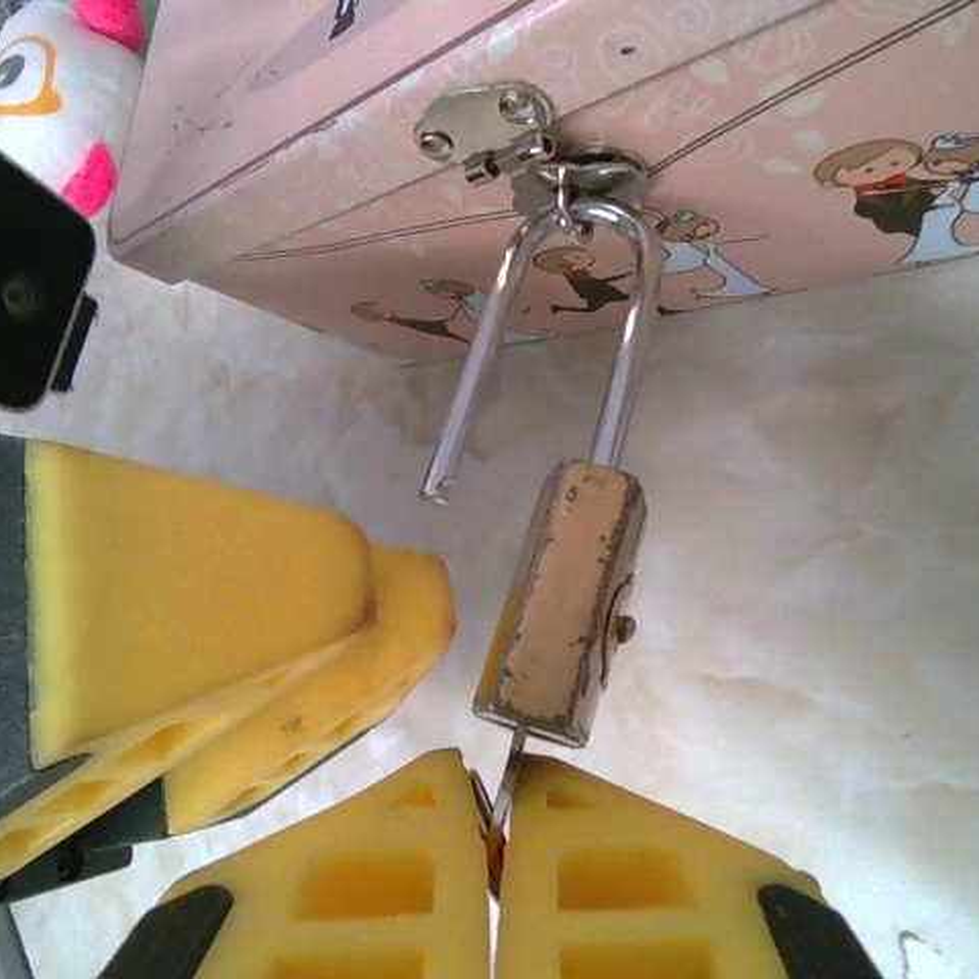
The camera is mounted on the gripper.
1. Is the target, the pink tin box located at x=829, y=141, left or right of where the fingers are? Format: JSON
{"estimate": "right"}
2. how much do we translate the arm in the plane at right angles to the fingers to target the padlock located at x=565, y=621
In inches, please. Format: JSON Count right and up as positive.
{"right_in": 0.3, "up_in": 1.0}
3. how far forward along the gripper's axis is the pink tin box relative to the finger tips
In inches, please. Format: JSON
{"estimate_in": 1.9}
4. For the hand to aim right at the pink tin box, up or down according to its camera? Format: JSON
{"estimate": "up"}
